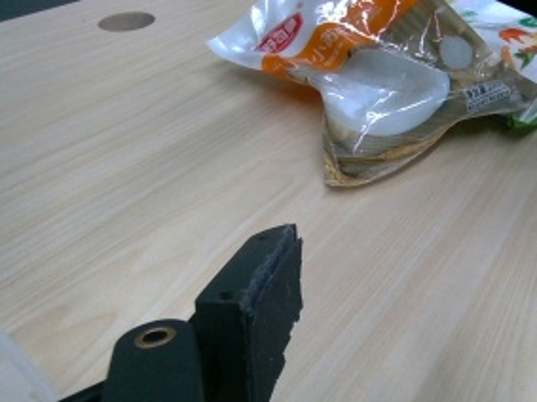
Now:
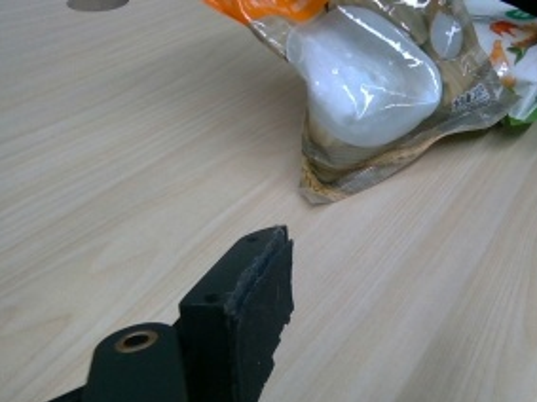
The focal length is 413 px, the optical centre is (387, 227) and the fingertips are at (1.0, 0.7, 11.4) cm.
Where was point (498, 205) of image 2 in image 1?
[512, 205]
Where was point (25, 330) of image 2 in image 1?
[76, 327]
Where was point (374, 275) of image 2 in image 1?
[396, 272]
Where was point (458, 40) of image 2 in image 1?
[468, 55]
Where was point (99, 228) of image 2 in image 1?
[138, 233]
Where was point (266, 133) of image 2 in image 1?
[288, 142]
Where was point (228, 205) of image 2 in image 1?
[256, 209]
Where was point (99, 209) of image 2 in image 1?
[137, 215]
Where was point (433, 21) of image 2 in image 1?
[442, 44]
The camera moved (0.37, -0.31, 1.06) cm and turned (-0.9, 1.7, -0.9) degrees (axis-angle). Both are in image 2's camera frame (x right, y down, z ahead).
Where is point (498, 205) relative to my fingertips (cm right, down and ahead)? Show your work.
Same point in image 1: (512, 205)
Lens distortion: small
Without the rotation = (512, 205) rotated by (0.9, -1.7, 0.9) degrees = (499, 201)
Parallax in y = 201 − 205 = -4 px, too small to triangulate
Depth by eye ≈ 23.3 cm
Right of the camera = (x − centre x) × depth / focal length = (498 − 387) × 23.3 / 413 = 6.3 cm
Down from the camera = (y − centre y) × depth / focal length = (205 − 227) × 23.3 / 413 = -1.2 cm
From the fingertips = (right, down, depth) − fingertips = (6.3, -1.2, 23.3) − (1.0, 0.7, 11.4) = (5.3, -1.9, 11.9) cm
Would the fingertips close on that exact spot? no
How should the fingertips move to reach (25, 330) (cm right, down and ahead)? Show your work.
Same point in image 1: (76, 327)
Lens distortion: small
Without the rotation = (76, 327) rotated by (0.9, -1.7, 0.9) degrees = (56, 317)
Parallax in x = 56 − 25 = 31 px
Pixels from centre = 56 − 387 = -331 px
Depth = (focal length × move right − pixels from centre × move ahead) / parallax = (413 × 0.37 − (-331) × 1.06) / 31 = (152.81 − (-350.86)) / 31 = 503.67 / 31 = 16.2 cm
Right of the camera = (x − centre x) × depth / focal length = (25 − 387) × 16.2 / 413 = -14.2 cm
Down from the camera = (y − centre y) × depth / focal length = (330 − 227) × 16.2 / 413 = 4.0 cm
From the fingertips = (right, down, depth) − fingertips = (-14.2, 4.0, 16.2) − (1.0, 0.7, 11.4) = (-15.2, 3.3, 4.8) cm
Would the fingertips close on that exact spot? no
